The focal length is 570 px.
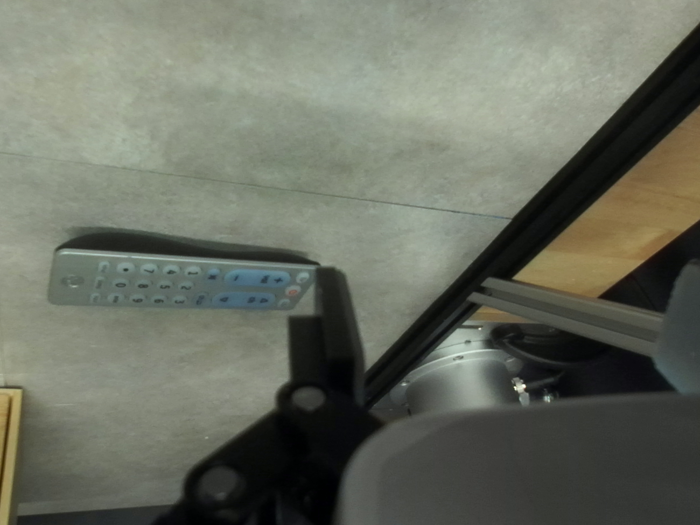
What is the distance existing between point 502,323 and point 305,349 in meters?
0.395

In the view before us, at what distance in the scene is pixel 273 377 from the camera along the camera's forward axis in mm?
503

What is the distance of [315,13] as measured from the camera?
0.236 metres

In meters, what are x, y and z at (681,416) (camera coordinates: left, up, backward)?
(-0.047, -0.022, -0.088)

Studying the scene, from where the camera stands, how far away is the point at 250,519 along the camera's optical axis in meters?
0.096

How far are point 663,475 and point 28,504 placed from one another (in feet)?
2.495

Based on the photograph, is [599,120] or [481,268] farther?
[481,268]

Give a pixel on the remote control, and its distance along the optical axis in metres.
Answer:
(181, 281), 0.318 metres

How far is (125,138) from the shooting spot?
26.2 centimetres

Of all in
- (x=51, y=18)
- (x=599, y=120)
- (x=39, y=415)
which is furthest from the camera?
(x=39, y=415)

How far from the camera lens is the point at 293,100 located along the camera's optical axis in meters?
0.268

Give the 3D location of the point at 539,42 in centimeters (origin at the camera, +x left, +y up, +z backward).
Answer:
(-8.4, 9.8, -27.4)

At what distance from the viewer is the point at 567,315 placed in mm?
339

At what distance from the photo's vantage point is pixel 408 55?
26.3cm

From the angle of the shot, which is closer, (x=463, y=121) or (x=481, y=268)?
(x=463, y=121)

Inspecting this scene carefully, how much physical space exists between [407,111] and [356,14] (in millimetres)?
62

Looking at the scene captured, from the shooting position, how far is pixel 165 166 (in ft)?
0.921

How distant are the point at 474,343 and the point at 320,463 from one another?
1.465 ft
